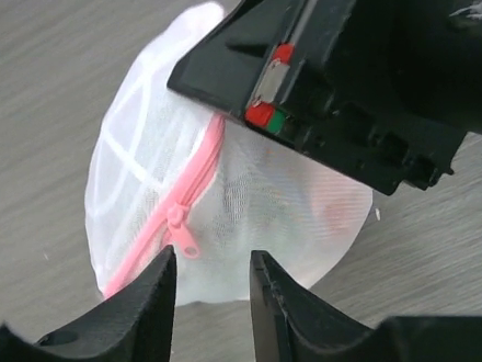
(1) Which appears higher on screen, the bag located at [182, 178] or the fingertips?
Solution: The bag located at [182, 178]
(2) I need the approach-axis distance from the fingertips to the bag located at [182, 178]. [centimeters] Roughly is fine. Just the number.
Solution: 3
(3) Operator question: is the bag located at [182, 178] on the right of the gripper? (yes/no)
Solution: No
